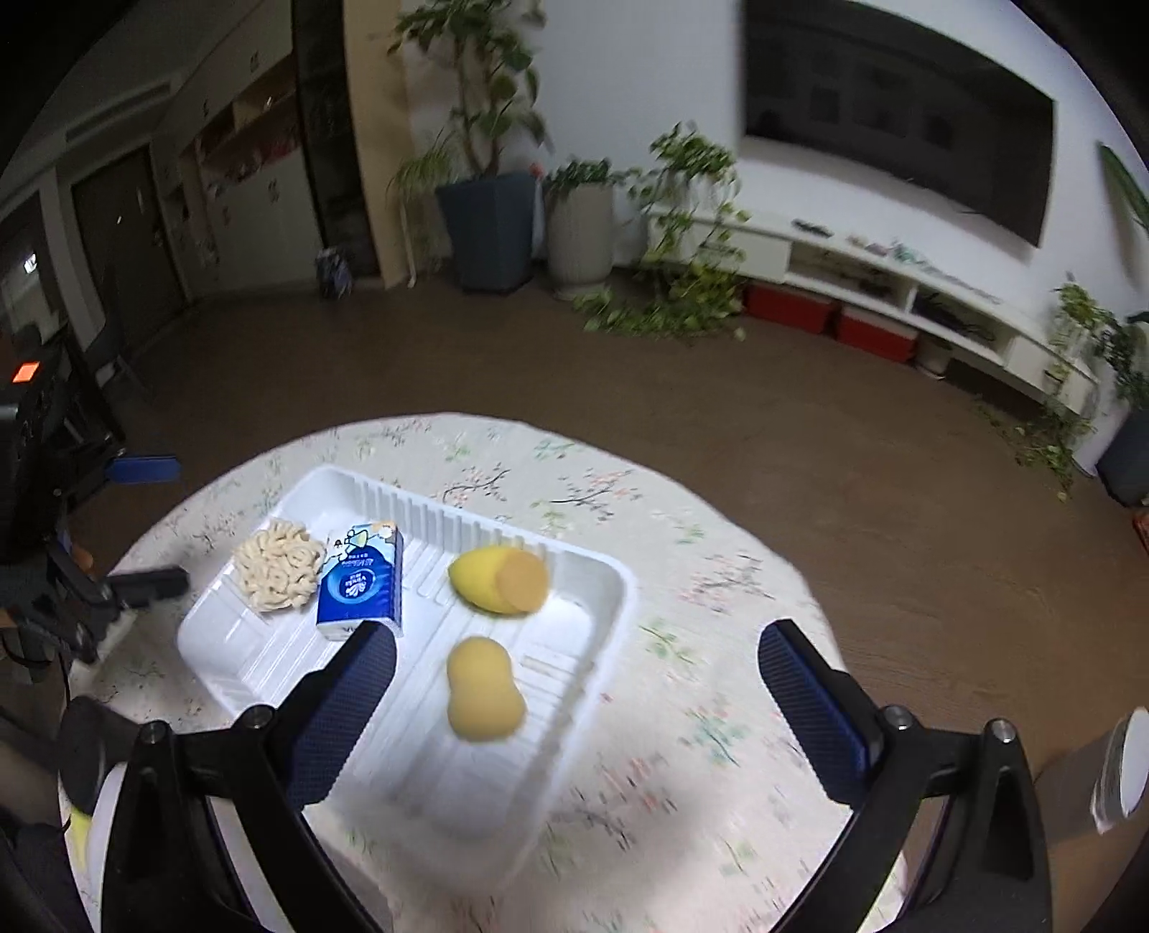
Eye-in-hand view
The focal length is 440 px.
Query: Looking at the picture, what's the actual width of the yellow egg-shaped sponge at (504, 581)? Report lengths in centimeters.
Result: roughly 3.9 cm
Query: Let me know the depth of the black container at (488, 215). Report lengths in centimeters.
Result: roughly 144.5 cm
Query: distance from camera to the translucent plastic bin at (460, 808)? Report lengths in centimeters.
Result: roughly 17.9 cm
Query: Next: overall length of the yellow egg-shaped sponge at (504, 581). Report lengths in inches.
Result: roughly 2.2 in
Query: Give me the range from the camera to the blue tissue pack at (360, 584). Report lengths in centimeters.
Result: roughly 24.3 cm
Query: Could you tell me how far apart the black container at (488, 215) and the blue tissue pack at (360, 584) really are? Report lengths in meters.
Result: roughly 1.685 m
